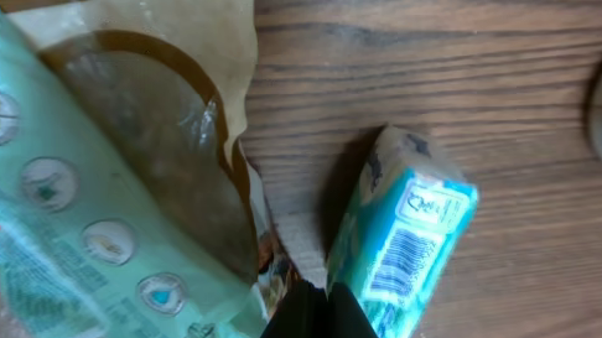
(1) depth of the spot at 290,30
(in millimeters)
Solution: 145 mm or so.
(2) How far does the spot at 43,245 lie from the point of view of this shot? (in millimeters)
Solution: That's 108 mm.
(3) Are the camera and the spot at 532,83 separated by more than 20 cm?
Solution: No
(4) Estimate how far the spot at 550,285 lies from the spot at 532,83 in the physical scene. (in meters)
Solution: I get 0.106 m.
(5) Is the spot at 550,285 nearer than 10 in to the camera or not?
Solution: Yes
